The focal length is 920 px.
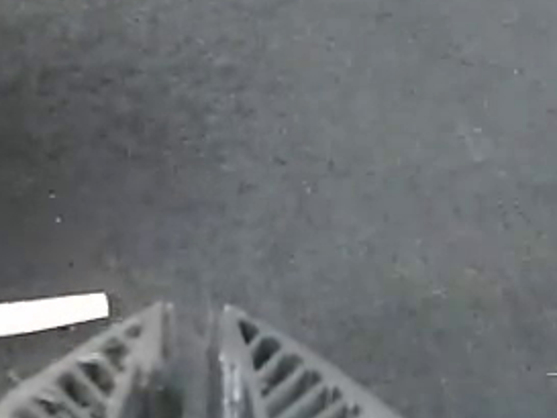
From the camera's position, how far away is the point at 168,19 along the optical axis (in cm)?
22.2

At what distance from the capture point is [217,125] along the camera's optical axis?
21.0 cm

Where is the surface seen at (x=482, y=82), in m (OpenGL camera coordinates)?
(0.048, 0.030, -0.222)

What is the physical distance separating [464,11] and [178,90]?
0.246 ft

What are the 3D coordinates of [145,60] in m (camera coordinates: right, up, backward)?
(-0.031, 0.035, -0.216)

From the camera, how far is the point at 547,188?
0.689 feet

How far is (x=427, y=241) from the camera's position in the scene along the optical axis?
0.661ft

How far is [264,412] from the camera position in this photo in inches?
4.60

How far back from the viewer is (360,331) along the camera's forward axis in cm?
19.1

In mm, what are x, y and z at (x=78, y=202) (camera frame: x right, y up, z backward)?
(-43, 1, -197)

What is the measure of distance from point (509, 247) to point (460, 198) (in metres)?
0.015

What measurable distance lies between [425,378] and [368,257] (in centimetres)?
2.8

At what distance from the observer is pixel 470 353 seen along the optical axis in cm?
19.1

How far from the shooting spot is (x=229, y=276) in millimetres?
193

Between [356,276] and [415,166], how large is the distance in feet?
0.101

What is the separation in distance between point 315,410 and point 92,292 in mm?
83

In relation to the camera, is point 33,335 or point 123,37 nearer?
point 33,335

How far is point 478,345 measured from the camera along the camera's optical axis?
0.192 m

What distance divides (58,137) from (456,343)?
9.6 centimetres
